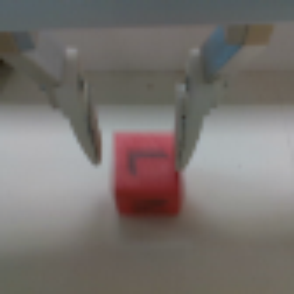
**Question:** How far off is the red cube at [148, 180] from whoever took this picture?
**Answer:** around 184mm

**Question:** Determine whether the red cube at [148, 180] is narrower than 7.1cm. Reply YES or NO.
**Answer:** YES

